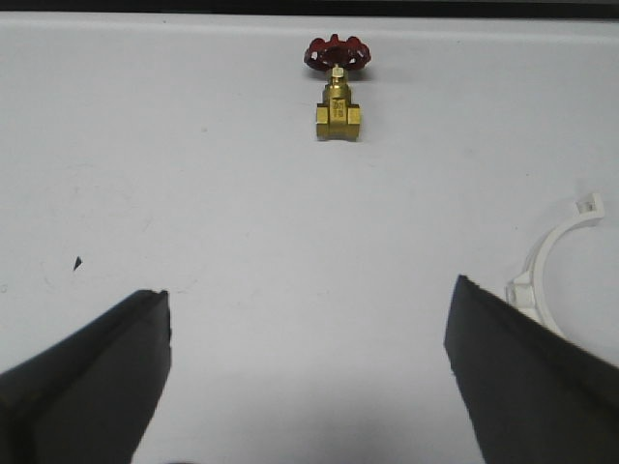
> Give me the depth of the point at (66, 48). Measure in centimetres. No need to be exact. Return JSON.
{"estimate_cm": 41}
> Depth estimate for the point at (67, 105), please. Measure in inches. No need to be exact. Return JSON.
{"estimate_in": 15}
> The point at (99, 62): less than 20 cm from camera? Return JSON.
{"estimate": false}
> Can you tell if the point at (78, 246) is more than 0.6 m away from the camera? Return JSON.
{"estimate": false}
